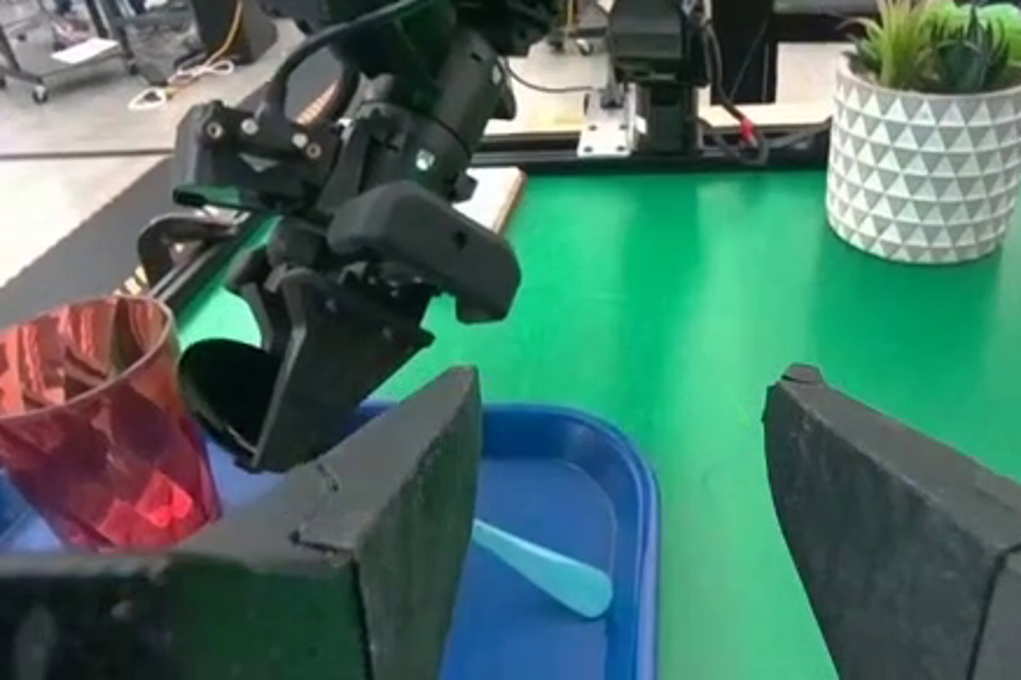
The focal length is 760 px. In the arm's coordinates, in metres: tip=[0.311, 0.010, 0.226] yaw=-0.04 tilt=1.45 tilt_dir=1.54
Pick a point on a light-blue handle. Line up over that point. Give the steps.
Light-blue handle: pixel (552, 569)
Spot straight below the gripper: below the picture
Error right in the picture ≈ -0.024 m
Error up in the picture ≈ 0.161 m
Picture right, in the arm's axes = (cos(yaw), sin(yaw)) = (cos(-0.04), sin(-0.04)) = (0.999, -0.040)
Picture up, in the arm's axes = (-sin(yaw), cos(yaw)) = (0.040, 0.999)
Move = error right * picture right + error up * picture up = -0.024 * (0.999, -0.040) + 0.161 * (0.040, 0.999) = (-0.018, 0.162) m
Target = tip + move = (0.311, 0.010) + (-0.018, 0.162) = (0.293, 0.172) m
Distance to move = sqrt((-0.018)^2 + 0.162^2) = 0.163 m
Lined up before the move (within 0.02 m)? 0.163 >= 0.02, so no
